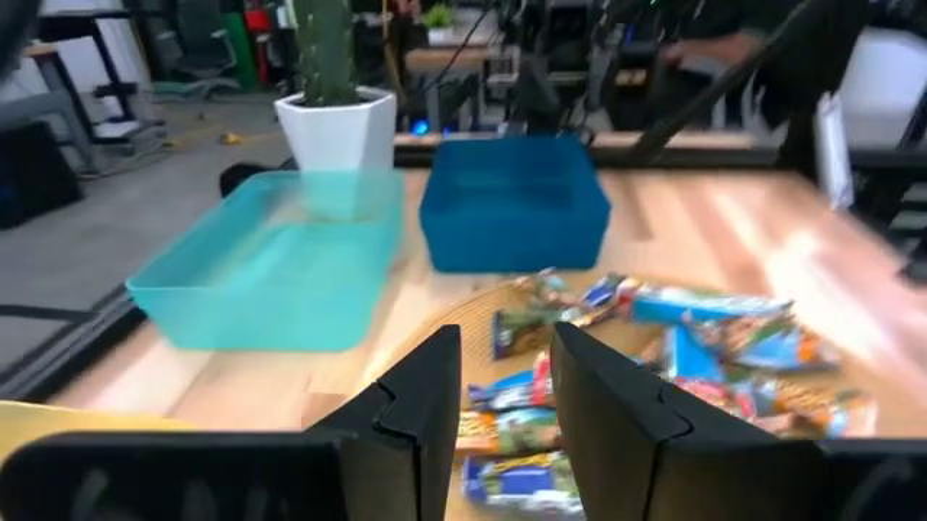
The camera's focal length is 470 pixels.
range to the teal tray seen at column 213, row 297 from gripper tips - 12 inches
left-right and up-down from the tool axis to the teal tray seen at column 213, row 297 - left 8 inches and down 3 inches
